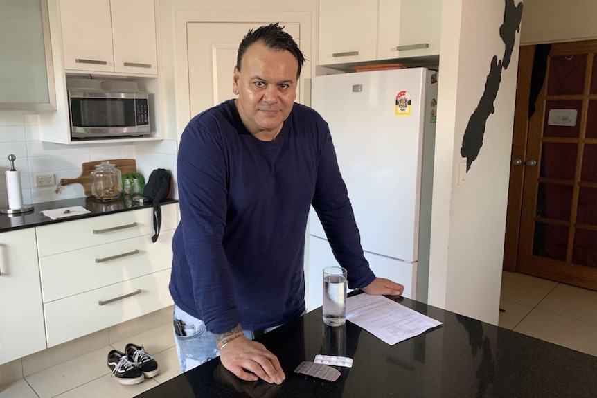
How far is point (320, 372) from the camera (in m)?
1.00
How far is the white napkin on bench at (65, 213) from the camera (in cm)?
268.4
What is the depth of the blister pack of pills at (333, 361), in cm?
104.2
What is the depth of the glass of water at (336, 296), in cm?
120.1
